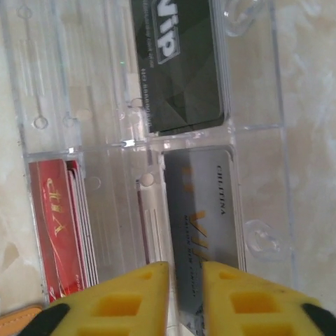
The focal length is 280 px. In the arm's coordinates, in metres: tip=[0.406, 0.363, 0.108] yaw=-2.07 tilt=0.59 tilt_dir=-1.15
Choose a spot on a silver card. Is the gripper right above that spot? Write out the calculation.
Silver card: pixel (202, 225)
Where the gripper would land: (131, 225)
Error right in the image: about 0.012 m
Error up in the image: about 0.014 m
Image right, in the arm's axes = (cos(yaw), sin(yaw)) = (cos(-2.07), sin(-2.07)) = (-0.479, -0.878)
Image up, in the arm's axes = (-sin(yaw), cos(yaw)) = (0.878, -0.479)
Move = error right * image right + error up * image up = 0.012 * (-0.479, -0.878) + 0.014 * (0.878, -0.479) = (0.007, -0.017) m
Goal = tip + move = (0.406, 0.363) + (0.007, -0.017) = (0.413, 0.346) m
Distance to move = sqrt(0.007^2 + (-0.017)^2) = 0.018 m
Lined up (within 0.02 m)? 0.018 < 0.02, so yes
